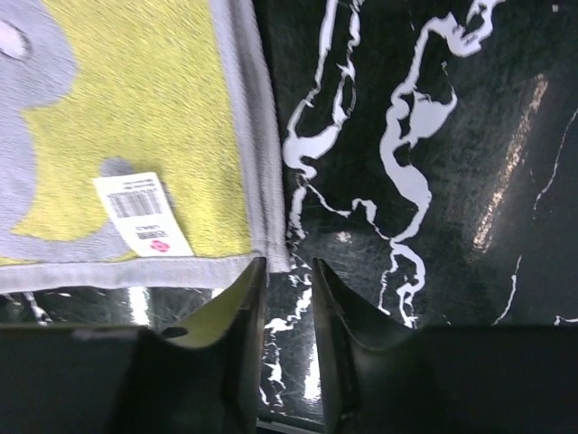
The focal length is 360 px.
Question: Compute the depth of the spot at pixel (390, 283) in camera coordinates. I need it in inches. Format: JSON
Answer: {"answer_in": 6.7}

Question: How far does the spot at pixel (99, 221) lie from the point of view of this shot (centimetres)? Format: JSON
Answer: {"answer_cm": 17.5}

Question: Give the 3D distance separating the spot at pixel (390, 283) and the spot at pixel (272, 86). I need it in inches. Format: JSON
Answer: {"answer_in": 4.1}

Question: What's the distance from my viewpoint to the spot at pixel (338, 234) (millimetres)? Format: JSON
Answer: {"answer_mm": 163}

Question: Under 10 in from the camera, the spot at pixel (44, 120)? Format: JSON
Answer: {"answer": true}

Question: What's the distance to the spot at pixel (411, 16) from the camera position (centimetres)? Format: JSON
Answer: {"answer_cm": 12.0}

